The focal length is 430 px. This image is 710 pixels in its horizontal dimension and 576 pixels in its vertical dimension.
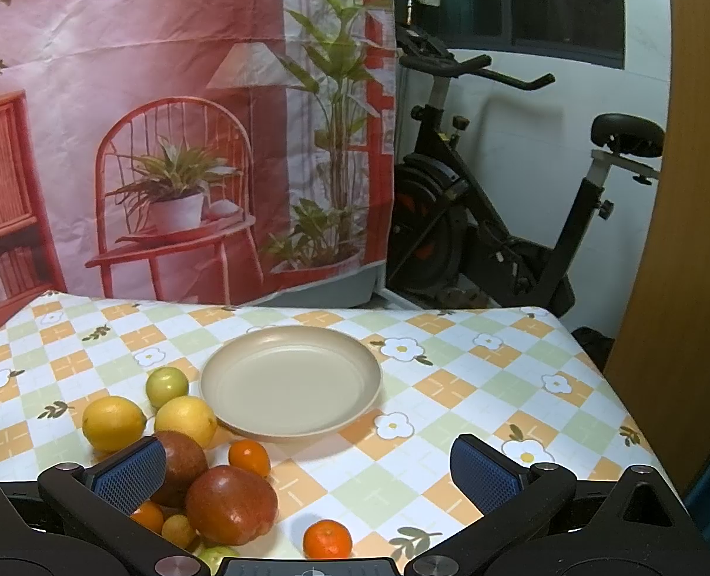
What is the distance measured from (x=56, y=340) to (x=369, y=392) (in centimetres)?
47.3

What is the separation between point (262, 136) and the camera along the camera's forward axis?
109.8cm

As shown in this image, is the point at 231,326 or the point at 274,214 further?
the point at 274,214

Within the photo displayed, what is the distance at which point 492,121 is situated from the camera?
1503mm

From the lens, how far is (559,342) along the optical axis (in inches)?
23.11

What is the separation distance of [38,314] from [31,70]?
53.3 cm

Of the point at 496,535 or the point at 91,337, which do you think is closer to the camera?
the point at 496,535

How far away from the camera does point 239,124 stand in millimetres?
1041

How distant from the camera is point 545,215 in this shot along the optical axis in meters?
1.430

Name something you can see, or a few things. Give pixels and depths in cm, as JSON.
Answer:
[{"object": "checked orange-green flower cloth", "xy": [475, 413], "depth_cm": 44.8}, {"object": "round beige shallow plate", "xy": [291, 381], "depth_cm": 48.6}]

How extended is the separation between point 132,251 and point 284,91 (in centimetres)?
57.4

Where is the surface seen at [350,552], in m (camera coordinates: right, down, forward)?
(0.000, 0.195, 0.284)

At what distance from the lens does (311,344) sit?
1.776 ft

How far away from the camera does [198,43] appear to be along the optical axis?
88.6 cm

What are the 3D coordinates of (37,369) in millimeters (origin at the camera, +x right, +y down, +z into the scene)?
(-431, 101, 480)

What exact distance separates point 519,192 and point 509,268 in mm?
419

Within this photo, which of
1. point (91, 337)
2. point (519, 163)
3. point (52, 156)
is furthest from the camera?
point (519, 163)

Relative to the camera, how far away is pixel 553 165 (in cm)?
135.9
